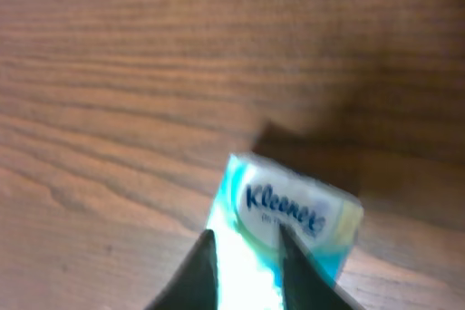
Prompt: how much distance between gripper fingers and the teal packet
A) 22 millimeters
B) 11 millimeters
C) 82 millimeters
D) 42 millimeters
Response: A

